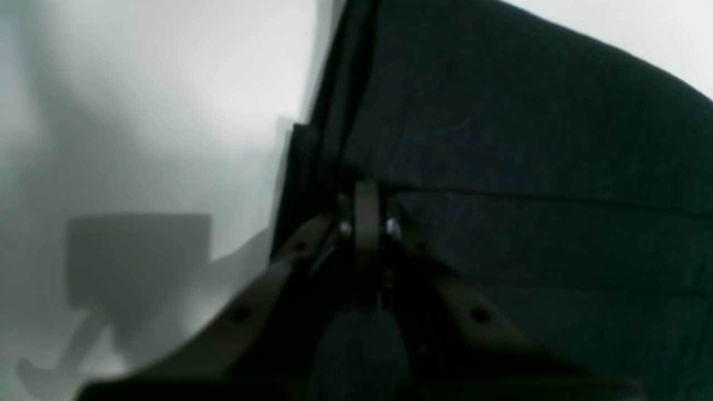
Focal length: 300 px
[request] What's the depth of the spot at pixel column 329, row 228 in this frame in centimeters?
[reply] 9.6 cm
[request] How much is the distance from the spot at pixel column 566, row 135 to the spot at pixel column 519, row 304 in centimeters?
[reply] 9.1 cm
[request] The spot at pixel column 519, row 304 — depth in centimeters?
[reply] 15.1 cm
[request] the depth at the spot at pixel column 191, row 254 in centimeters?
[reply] 12.8 cm
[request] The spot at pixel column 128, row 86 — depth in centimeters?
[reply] 11.8 cm
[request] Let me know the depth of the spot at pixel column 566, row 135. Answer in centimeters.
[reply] 15.7 cm
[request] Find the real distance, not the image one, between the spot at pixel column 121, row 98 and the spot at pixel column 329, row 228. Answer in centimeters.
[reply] 10.0 cm
